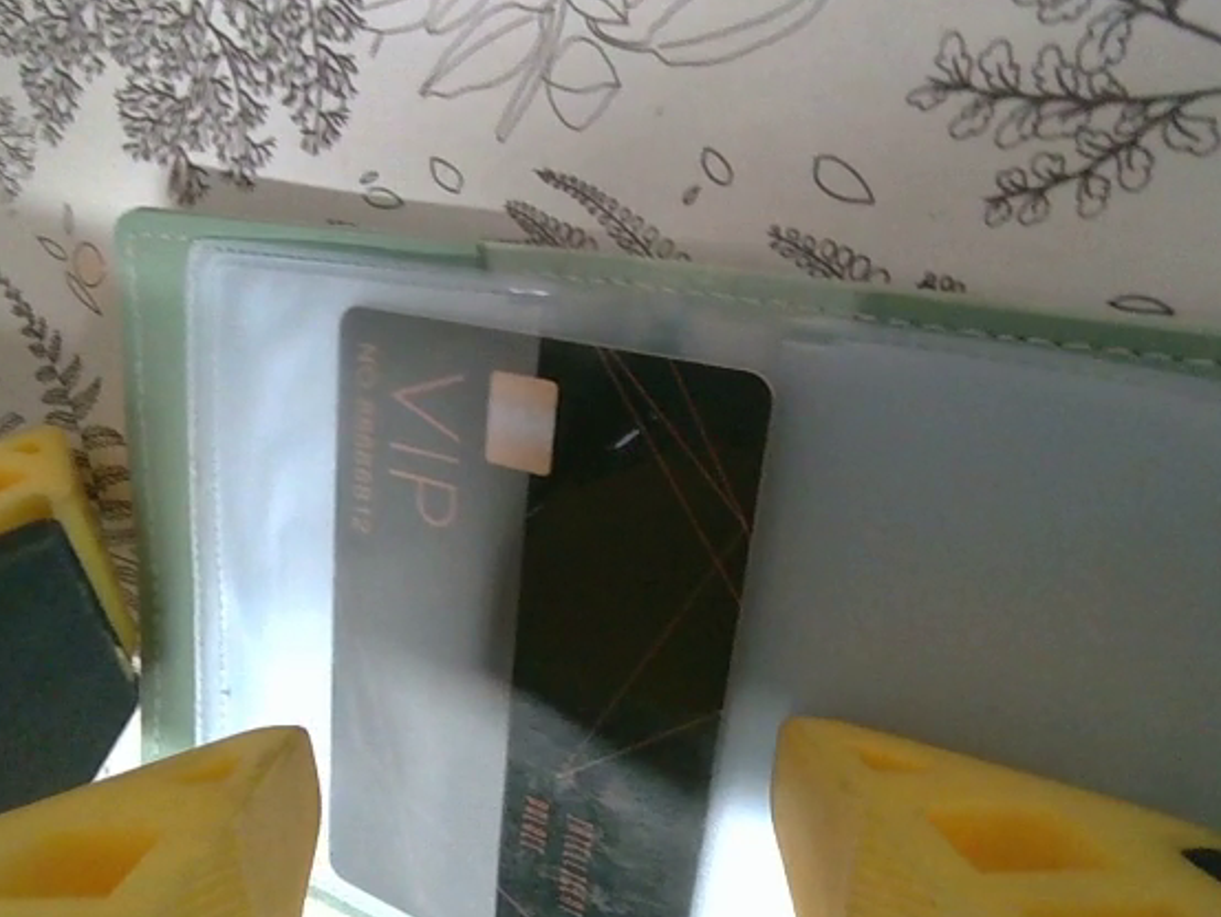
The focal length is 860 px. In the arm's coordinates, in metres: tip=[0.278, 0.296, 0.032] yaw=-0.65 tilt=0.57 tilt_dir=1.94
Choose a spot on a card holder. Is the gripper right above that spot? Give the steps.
Card holder: pixel (1061, 543)
Spot straight below the gripper: (602, 705)
Gap right in the image ≈ 0.047 m
Gap up in the image ≈ 0.026 m
Image right, in the arm's axes = (cos(yaw), sin(yaw)) = (cos(-0.65), sin(-0.65)) = (0.796, -0.605)
Image up, in the arm's axes = (-sin(yaw), cos(yaw)) = (0.605, 0.796)
Move = gap right × image right + gap up × image up = 0.047 × (0.796, -0.605) + 0.026 × (0.605, 0.796) = (0.053, -0.008) m
Goal = tip + move = (0.278, 0.296) + (0.053, -0.008) = (0.331, 0.288) m
Distance to move = √(0.053² + (-0.008)²) = 0.054 m
Lined up (within 0.02 m)? 0.054 ≥ 0.02, so no
